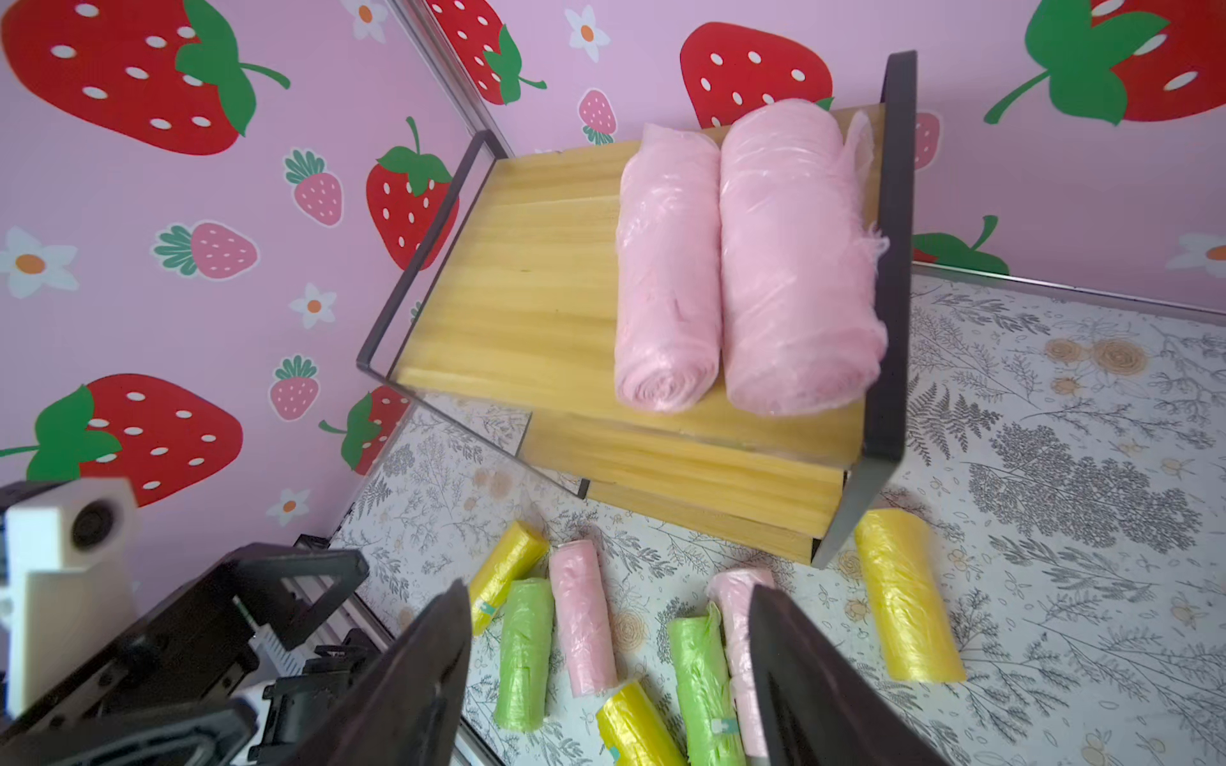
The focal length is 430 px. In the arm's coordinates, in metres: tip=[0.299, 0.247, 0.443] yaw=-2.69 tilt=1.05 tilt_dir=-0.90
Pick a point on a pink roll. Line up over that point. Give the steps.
Pink roll: at (802, 325)
Where the gripper would land: (758, 646)
Error right in the image ~ 0.060 m
Error up in the image ~ 0.090 m
Image right, in the arm's axes = (cos(yaw), sin(yaw)) = (cos(-2.69), sin(-2.69)) = (-0.900, -0.436)
Image up, in the arm's axes = (-sin(yaw), cos(yaw)) = (0.436, -0.900)
Move = error right * image right + error up * image up = 0.060 * (-0.900, -0.436) + 0.090 * (0.436, -0.900) = (-0.015, -0.107) m
Target = tip + move = (0.299, 0.247) + (-0.015, -0.107) = (0.284, 0.140) m
Length of the move = sqrt((-0.015)**2 + (-0.107)**2) = 0.108 m
Lined up before moving (within 0.02 m)? 0.108 >= 0.02, so no
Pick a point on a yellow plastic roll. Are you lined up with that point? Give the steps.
Yellow plastic roll: at (891, 533)
Where the gripper would land: (758, 646)
Error right in the image ~ 0.140 m
Error up in the image ~ 0.087 m
Image right, in the arm's axes = (cos(yaw), sin(yaw)) = (cos(-2.69), sin(-2.69)) = (-0.900, -0.436)
Image up, in the arm's axes = (-sin(yaw), cos(yaw)) = (0.436, -0.900)
Move = error right * image right + error up * image up = 0.140 * (-0.900, -0.436) + 0.087 * (0.436, -0.900) = (-0.088, -0.139) m
Target = tip + move = (0.299, 0.247) + (-0.088, -0.139) = (0.211, 0.108) m
Length of the move = sqrt((-0.088)**2 + (-0.139)**2) = 0.165 m
Lined up (within 0.02 m)? 0.165 >= 0.02, so no
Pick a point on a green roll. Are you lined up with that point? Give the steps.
Green roll: at (704, 690)
Where the gripper would land: (758, 646)
Error right in the image ~ -0.051 m
Error up in the image ~ -0.033 m
Image right, in the arm's axes = (cos(yaw), sin(yaw)) = (cos(-2.69), sin(-2.69)) = (-0.900, -0.436)
Image up, in the arm's axes = (-sin(yaw), cos(yaw)) = (0.436, -0.900)
Move = error right * image right + error up * image up = -0.051 * (-0.900, -0.436) + (-0.033) * (0.436, -0.900) = (0.032, 0.052) m
Target = tip + move = (0.299, 0.247) + (0.032, 0.052) = (0.331, 0.299) m
Length of the move = sqrt(0.032**2 + 0.052**2) = 0.061 m
Lined up (within 0.02 m)? 0.061 >= 0.02, so no
